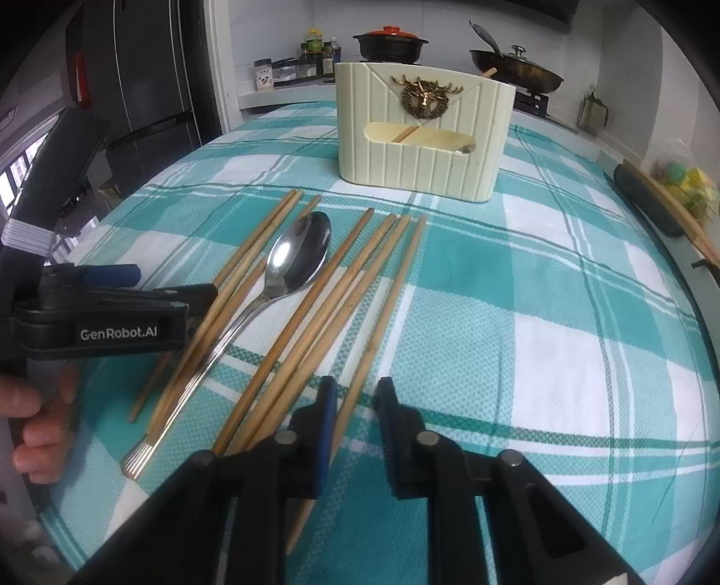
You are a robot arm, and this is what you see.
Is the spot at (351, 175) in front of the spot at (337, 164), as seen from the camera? Yes
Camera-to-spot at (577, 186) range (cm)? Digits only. 30.5
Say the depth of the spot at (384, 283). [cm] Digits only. 16.9
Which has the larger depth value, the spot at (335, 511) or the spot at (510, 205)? spot at (510, 205)
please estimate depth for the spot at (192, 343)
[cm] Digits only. 14.1
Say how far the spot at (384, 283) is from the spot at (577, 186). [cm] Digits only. 41.3
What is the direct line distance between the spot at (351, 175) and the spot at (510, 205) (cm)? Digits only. 16.7
